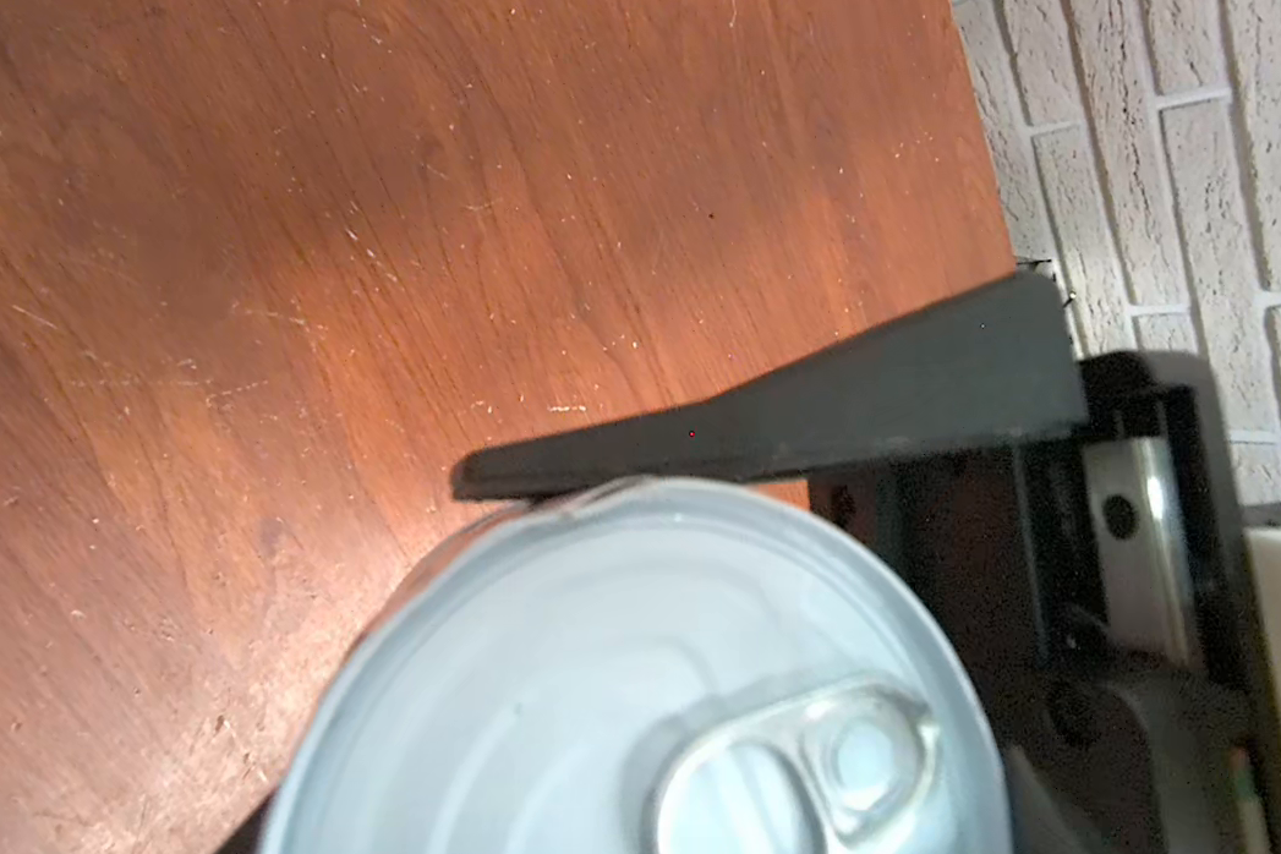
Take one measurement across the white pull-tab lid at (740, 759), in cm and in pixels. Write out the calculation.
Physical size ≈ 6.8 cm
Edges: (295, 759), (998, 759)
Size in the image = 998 − 295 = 703 px
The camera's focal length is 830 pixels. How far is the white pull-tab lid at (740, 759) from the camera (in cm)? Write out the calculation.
Distance = focal length × physical size / size in the image = 830 × 6.8 / 703 = 8.0 cm
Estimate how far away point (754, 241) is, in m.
0.427
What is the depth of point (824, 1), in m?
0.480
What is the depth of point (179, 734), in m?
0.236
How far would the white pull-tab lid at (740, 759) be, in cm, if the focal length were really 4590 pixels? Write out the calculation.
Distance = focal length × physical size / size in the image = 4590 × 6.8 / 703 = 44.4 cm
